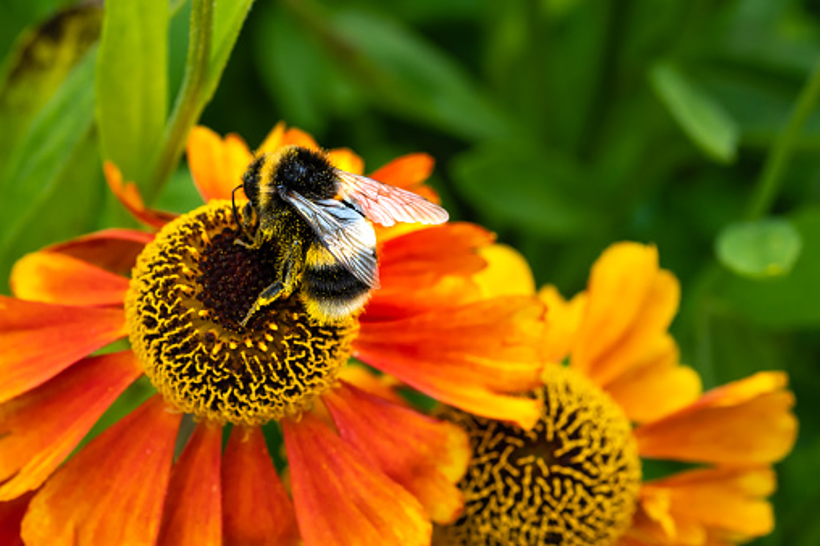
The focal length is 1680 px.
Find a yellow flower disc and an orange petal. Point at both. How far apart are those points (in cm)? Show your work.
Yellow flower disc: pixel (212, 331), depth ≈ 14.6 cm
Orange petal: pixel (465, 356), depth ≈ 15.4 cm
Difference across the image ≈ 2.2 cm
Depth difference = 15.4 - 14.6 = 0.8 cm
Total distance = √(difference across the image² + depth difference²) = √(2.2² + 0.8²) = 2.3 cm
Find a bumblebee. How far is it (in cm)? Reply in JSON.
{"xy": [322, 228], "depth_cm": 14.3}
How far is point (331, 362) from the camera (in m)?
0.15
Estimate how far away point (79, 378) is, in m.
0.15
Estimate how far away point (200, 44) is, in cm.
14.4
